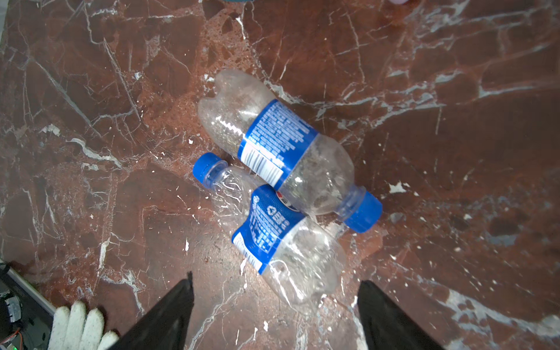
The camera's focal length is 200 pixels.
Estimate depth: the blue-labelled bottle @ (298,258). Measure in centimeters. 13.9 centimeters.
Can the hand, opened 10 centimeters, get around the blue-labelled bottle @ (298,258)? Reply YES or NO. YES
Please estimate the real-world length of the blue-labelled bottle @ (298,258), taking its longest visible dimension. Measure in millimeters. 154 millimeters or so.
